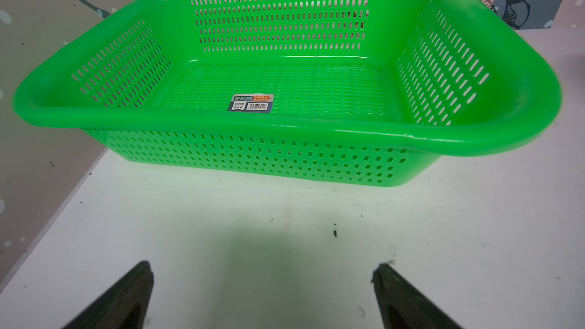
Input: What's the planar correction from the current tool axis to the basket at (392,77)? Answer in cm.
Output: Move 15.9 centimeters right and 3.6 centimeters up.
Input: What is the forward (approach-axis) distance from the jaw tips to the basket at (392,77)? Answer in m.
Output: I'd say 0.221 meters.
